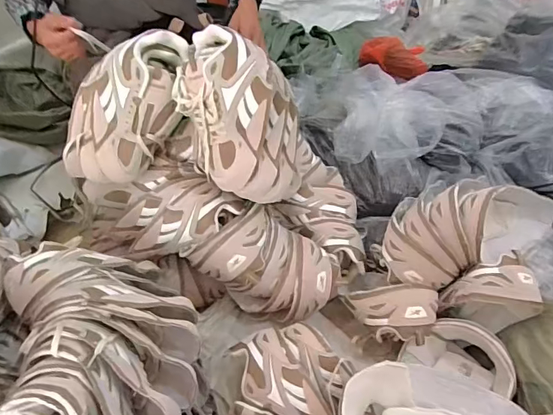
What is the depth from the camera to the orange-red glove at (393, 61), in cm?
128.7
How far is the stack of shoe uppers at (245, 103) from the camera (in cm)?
71.0
